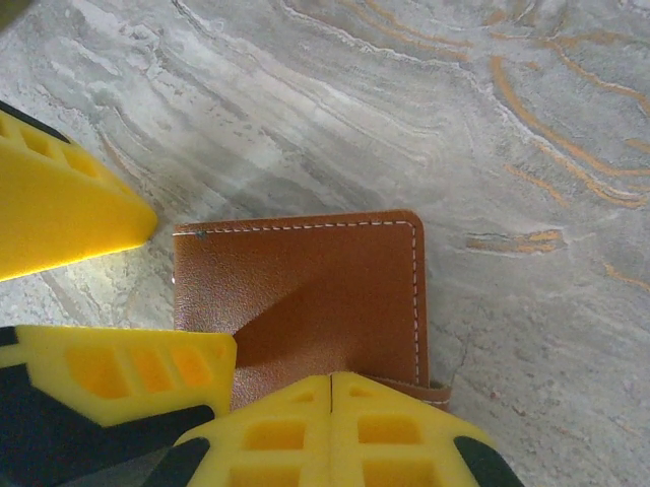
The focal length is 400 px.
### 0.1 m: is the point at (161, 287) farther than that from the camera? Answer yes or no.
Yes

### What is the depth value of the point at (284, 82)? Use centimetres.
Roughly 12.4 cm.

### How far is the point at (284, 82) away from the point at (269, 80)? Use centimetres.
About 0.5 cm apart.

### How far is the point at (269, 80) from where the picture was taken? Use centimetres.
Maybe 12.6 cm.

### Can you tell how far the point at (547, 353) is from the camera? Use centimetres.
It's about 10.4 cm away.

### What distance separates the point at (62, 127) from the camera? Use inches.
Maybe 6.0 in.

